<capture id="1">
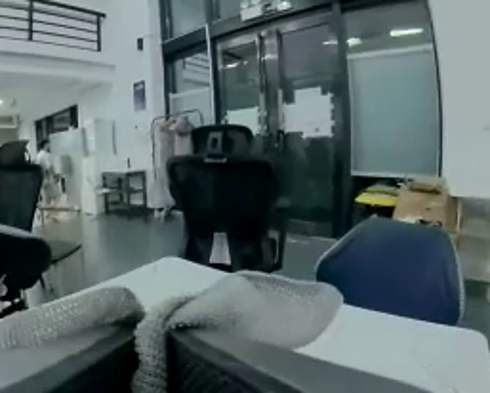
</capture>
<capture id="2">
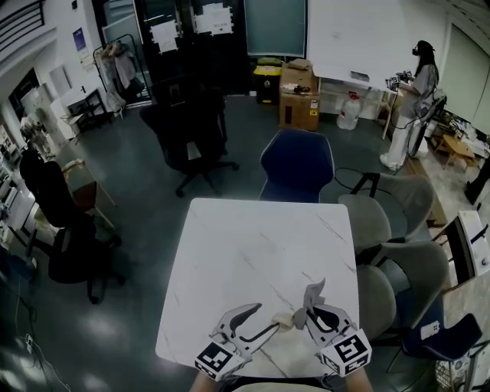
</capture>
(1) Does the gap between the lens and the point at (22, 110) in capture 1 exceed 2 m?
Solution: yes
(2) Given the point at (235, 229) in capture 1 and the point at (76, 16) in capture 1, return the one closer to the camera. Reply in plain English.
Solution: The point at (235, 229) in capture 1 is in front.
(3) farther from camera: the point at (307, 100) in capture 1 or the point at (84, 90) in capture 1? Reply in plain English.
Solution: The point at (84, 90) in capture 1 is the more distant one.
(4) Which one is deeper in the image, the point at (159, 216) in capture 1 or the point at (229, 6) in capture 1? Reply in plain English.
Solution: Probably the point at (159, 216) in capture 1.
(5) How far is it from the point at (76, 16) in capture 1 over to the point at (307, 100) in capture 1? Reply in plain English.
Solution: 3.74 m or so.
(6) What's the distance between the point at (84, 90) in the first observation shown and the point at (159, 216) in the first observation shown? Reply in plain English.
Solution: Around 2.86 m, point to point.
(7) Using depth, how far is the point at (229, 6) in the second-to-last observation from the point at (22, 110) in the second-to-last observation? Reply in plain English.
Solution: Approximately 4.06 m.
